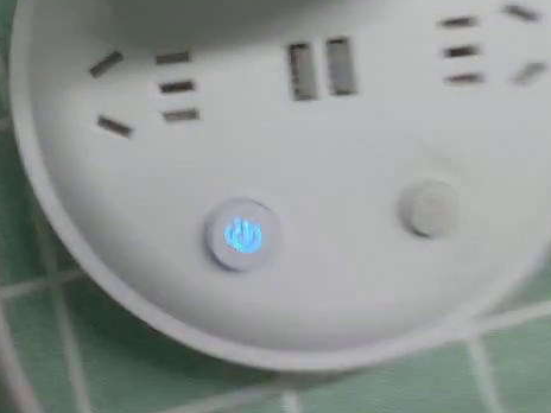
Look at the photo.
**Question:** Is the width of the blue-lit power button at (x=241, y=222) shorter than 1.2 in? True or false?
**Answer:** true

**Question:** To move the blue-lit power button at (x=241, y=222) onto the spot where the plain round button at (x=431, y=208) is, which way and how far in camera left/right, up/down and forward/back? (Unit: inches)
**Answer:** right: 1.7, then up: 0.1, then forward: 0.2

